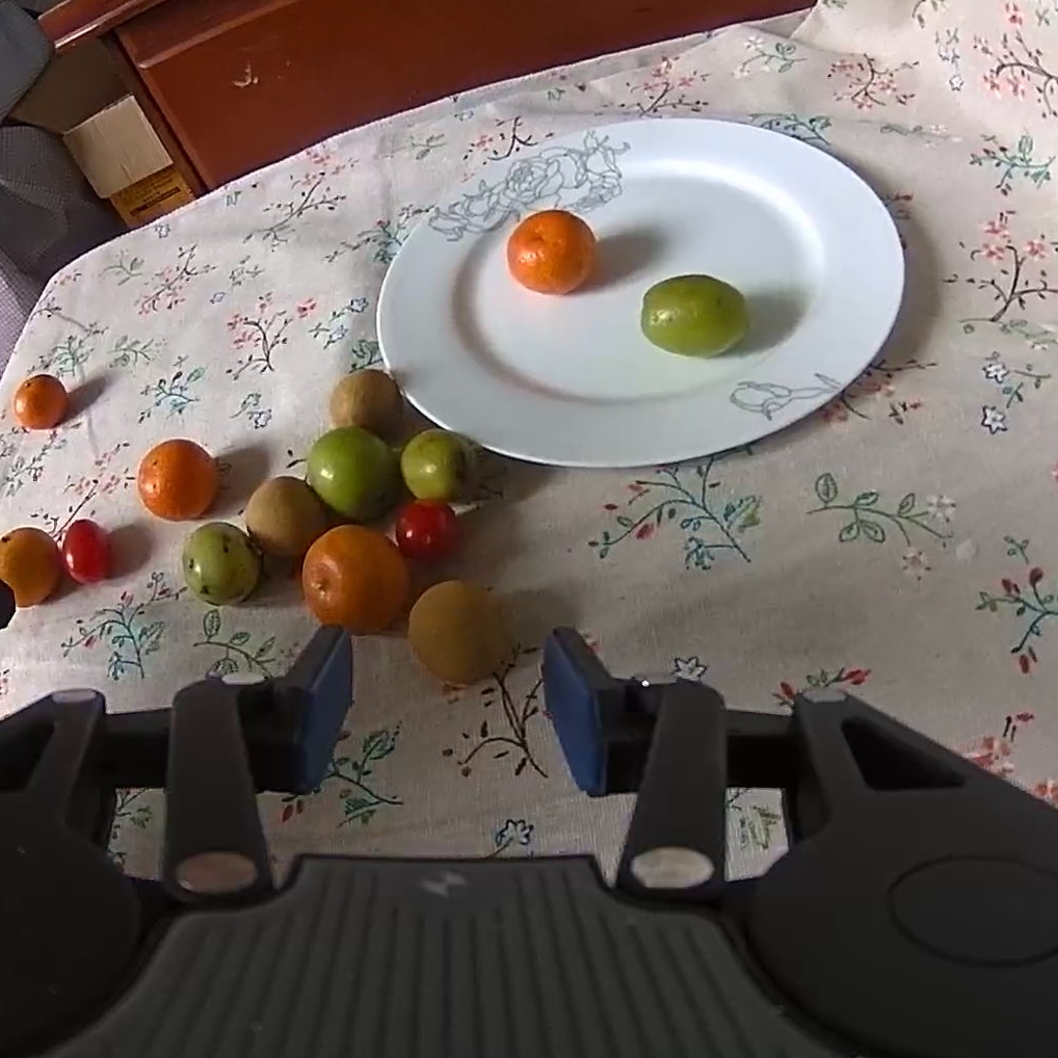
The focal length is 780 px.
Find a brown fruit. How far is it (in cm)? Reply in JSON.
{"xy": [454, 630], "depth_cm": 20.2}
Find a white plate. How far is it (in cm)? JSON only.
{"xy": [819, 202], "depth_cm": 27.3}
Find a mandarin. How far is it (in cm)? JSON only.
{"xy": [355, 578], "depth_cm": 21.9}
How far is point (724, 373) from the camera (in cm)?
24.1
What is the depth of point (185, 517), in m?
0.286
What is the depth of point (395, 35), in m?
0.387
